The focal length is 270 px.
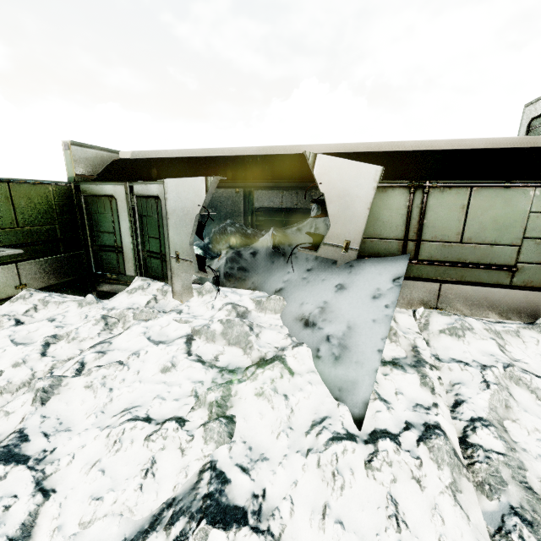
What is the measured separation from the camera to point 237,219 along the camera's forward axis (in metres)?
10.1

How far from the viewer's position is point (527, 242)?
4.66 m

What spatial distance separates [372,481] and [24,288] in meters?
7.92

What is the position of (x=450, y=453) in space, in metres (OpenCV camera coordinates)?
(1.79, 1.83, 2.70)

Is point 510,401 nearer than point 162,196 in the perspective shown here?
Yes

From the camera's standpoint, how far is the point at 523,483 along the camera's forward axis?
2.53 meters

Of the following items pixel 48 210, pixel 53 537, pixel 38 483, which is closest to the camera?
pixel 53 537

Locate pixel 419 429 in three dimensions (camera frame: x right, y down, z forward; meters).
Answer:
(1.64, 1.76, 2.98)

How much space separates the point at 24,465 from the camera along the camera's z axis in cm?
269

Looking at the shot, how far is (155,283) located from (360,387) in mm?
5114

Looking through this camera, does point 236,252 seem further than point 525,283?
Yes

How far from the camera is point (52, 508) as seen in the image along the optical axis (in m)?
2.45

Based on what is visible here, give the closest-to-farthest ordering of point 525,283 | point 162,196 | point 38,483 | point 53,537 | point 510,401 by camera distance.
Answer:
point 53,537, point 38,483, point 510,401, point 525,283, point 162,196

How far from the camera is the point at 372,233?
5.32m

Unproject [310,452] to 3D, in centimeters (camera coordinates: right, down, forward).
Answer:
(42, 190, 282)

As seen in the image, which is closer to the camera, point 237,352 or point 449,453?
point 449,453

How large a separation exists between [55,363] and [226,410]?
3014mm

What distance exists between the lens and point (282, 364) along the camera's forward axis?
155 inches

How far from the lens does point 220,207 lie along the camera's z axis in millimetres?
10234

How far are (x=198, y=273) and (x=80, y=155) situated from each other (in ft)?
17.5

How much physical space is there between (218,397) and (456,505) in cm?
253

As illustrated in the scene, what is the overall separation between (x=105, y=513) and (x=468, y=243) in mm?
6238

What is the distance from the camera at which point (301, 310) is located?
5.09 meters
